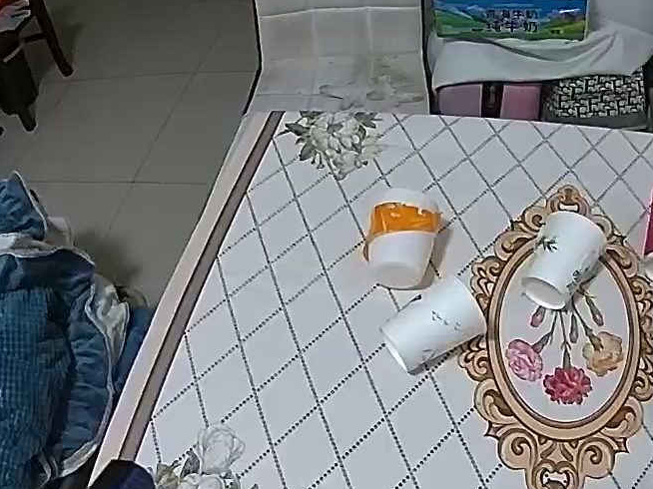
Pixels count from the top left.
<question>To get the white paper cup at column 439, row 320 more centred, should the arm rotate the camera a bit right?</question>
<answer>Yes</answer>
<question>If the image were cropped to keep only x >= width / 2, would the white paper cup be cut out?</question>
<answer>No</answer>
